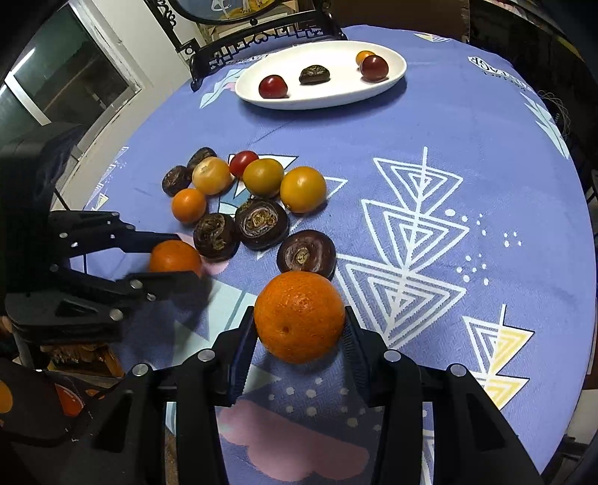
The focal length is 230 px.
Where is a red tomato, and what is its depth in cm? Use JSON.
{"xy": [243, 157], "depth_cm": 20.6}
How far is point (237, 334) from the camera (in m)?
0.090
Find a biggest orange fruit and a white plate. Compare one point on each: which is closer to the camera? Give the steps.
Biggest orange fruit: at (299, 309), depth ≈ 9.6 cm
White plate: at (279, 63), depth ≈ 30.8 cm
Comparison: 9.6 < 30.8
Closer: biggest orange fruit
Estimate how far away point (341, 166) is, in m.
0.201
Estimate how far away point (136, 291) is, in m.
0.107
